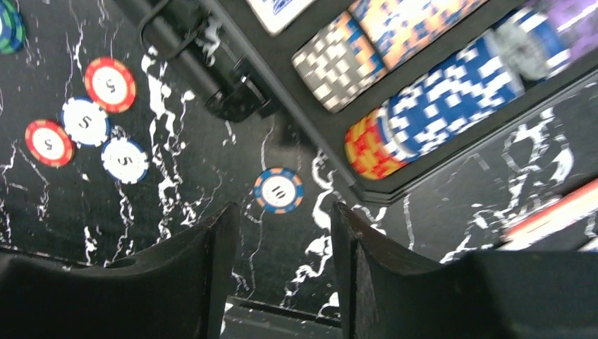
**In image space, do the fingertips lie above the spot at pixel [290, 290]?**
Yes.

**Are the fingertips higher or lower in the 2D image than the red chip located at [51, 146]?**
Lower.

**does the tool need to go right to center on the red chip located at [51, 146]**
No.

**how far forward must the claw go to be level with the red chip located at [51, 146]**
99 mm.

